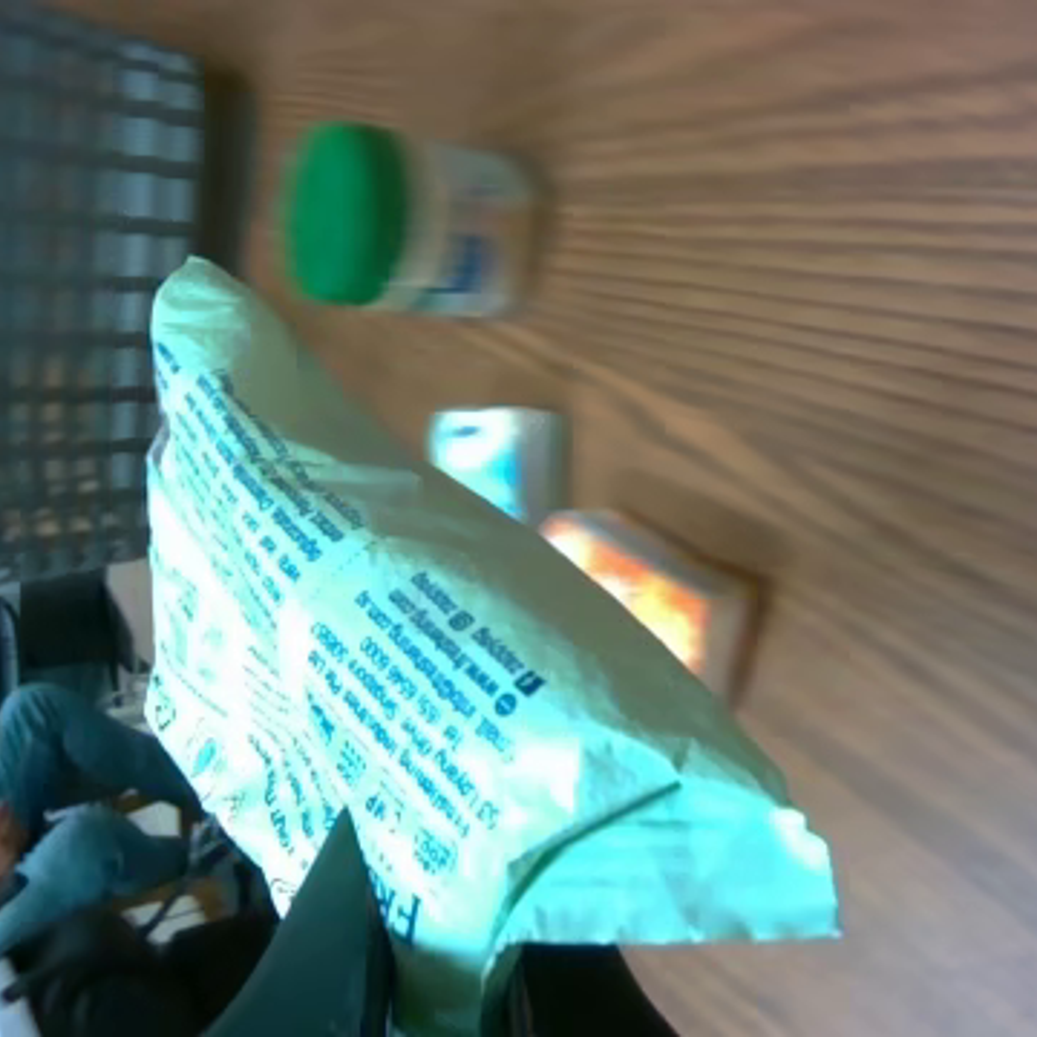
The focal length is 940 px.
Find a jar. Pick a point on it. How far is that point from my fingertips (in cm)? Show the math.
Where the fingertips would meet: pixel (470, 857), depth ≈ 9.5 cm
Jar: pixel (407, 220), depth ≈ 32.8 cm
Ahead = object depth - fingertip depth = 32.8 - 9.5 = 23.3 cm
Right of the fingertips ≈ -2.3 cm
Down from the fingertips ≈ -13.8 cm
Straight-line distance = sqrt(ahead^2 + right^2 + down^2) = sqrt(23.3^2 + (-2.3)^2 + (-13.8)^2) = 27.2 cm
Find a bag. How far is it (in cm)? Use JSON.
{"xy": [407, 675], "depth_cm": 7.8}
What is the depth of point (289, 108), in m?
0.562
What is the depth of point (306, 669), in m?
0.085
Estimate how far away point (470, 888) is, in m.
0.071
